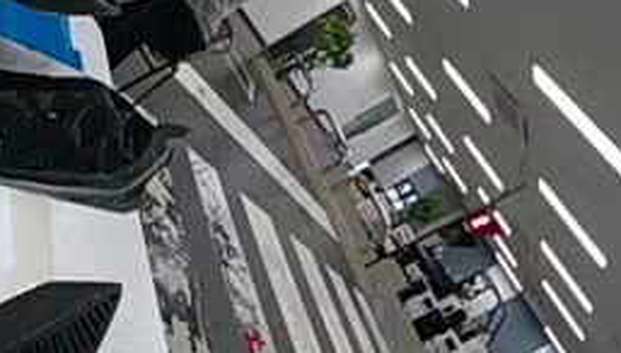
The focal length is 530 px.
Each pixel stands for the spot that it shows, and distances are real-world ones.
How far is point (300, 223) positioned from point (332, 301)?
89.5 centimetres

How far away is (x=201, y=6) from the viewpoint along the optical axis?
7.242 ft

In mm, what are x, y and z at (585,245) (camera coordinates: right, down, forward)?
(3189, 795, 6149)

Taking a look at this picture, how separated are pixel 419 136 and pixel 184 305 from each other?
6.56 metres

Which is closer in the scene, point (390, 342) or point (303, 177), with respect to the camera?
point (390, 342)

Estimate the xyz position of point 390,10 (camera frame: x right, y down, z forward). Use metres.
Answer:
(1.201, -2.515, 7.830)

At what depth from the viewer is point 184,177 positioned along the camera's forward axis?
313.7 centimetres

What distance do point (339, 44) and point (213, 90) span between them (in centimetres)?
336.9

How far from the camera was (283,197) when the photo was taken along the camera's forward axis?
214.60 inches

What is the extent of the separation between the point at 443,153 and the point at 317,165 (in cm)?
211.8

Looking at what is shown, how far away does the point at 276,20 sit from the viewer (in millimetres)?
7988

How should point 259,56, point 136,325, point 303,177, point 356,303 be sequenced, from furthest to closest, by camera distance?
1. point 259,56
2. point 303,177
3. point 356,303
4. point 136,325

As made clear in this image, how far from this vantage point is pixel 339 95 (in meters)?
8.23

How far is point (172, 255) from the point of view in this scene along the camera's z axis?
246.4cm

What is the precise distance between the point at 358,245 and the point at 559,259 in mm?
3022

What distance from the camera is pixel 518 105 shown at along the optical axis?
5.81 m

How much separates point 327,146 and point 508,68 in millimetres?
3515

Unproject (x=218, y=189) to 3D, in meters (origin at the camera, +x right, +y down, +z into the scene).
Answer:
(-0.633, 0.088, 3.612)

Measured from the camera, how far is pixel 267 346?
295.4cm

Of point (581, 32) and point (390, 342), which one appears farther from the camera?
point (390, 342)

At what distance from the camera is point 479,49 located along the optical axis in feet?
19.63

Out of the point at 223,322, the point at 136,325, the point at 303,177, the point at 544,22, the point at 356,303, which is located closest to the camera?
the point at 136,325

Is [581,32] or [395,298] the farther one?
[395,298]
